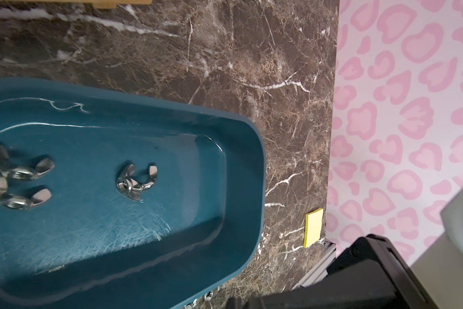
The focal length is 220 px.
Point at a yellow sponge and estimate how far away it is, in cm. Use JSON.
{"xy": [314, 216], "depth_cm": 53.2}
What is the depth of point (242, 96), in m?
0.313
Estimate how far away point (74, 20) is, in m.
0.171
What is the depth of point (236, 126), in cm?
23.9
